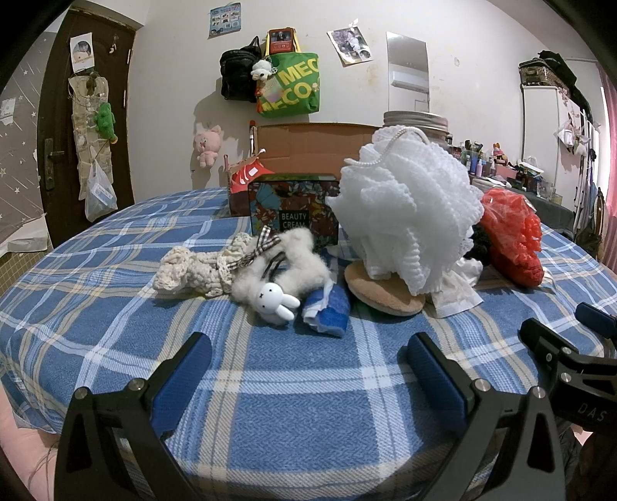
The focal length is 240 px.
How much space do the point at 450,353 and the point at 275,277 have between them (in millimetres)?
106

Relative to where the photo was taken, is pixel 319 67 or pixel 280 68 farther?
pixel 319 67

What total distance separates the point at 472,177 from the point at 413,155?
1183 millimetres

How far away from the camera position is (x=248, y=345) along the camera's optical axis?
0.11 m

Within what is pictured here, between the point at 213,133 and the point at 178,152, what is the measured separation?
291mm

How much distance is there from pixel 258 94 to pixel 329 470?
4.377ft

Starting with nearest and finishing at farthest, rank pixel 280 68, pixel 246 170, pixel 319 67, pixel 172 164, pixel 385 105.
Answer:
pixel 246 170 < pixel 280 68 < pixel 319 67 < pixel 385 105 < pixel 172 164

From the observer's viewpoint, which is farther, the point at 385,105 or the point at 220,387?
the point at 385,105

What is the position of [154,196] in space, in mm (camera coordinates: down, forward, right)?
(-495, 1334, -1075)

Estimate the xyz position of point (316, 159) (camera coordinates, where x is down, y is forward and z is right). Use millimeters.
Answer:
(-237, 481, 17)

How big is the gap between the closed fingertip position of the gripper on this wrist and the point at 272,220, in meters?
0.09

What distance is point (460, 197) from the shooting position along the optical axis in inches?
4.00

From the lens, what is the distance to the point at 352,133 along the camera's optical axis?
0.45 metres

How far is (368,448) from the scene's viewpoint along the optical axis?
0.07m

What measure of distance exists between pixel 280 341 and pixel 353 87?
1493 millimetres

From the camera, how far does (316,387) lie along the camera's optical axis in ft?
0.30

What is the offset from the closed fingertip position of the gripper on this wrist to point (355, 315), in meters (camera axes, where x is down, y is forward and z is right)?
(-0.007, 0.002, 0.027)

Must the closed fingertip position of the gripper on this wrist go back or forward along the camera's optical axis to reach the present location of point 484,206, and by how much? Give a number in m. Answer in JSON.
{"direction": "forward", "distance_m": 0.027}

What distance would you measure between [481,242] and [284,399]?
0.18 m

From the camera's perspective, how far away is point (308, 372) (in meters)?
0.10

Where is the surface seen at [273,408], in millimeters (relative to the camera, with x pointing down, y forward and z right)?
(56, 82, -14)

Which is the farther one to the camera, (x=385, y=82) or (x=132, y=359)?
(x=385, y=82)

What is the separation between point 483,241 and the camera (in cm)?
15.0

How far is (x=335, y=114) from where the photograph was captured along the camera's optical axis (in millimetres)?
1170

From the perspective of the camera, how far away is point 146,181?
1.27m

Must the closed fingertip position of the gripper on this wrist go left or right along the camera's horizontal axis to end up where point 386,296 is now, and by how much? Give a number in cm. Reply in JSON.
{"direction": "right", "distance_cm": 4.3}

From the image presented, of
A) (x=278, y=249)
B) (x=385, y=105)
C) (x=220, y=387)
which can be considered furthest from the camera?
(x=385, y=105)
